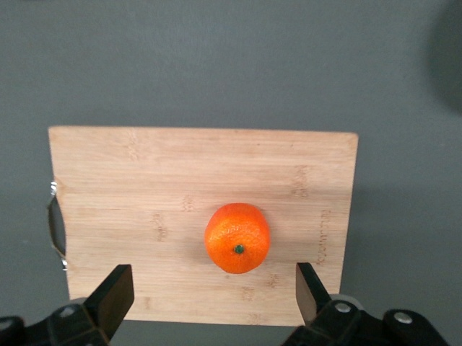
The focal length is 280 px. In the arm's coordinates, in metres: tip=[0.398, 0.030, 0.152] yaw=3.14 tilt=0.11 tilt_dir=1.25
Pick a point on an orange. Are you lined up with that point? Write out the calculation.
Orange: at (236, 237)
Where the gripper would land: (226, 218)
Error right in the image ~ 0.010 m
Error up in the image ~ -0.015 m
Image right, in the arm's axes = (cos(yaw), sin(yaw)) = (cos(3.14), sin(3.14)) = (-1.000, 0.002)
Image up, in the arm's axes = (-sin(yaw), cos(yaw)) = (-0.002, -1.000)
Move = error right * image right + error up * image up = 0.010 * (-1.000, 0.002) + (-0.015) * (-0.002, -1.000) = (-0.010, 0.015) m
Goal = tip + move = (0.398, 0.030) + (-0.010, 0.015) = (0.388, 0.045) m
Distance to move = sqrt((-0.010)**2 + 0.015**2) = 0.018 m
Lined up (within 0.02 m)? 0.018 < 0.02, so yes
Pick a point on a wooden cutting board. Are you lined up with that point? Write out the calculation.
Wooden cutting board: at (141, 190)
Where the gripper would land: (226, 218)
Error right in the image ~ -0.097 m
Error up in the image ~ 0.018 m
Image right, in the arm's axes = (cos(yaw), sin(yaw)) = (cos(3.14), sin(3.14)) = (-1.000, 0.002)
Image up, in the arm's axes = (-sin(yaw), cos(yaw)) = (-0.002, -1.000)
Move = error right * image right + error up * image up = -0.097 * (-1.000, 0.002) + 0.018 * (-0.002, -1.000) = (0.097, -0.018) m
Goal = tip + move = (0.398, 0.030) + (0.097, -0.018) = (0.495, 0.012) m
Distance to move = sqrt(0.097**2 + (-0.018)**2) = 0.099 m
Lined up (within 0.02 m)? 0.099 >= 0.02, so no
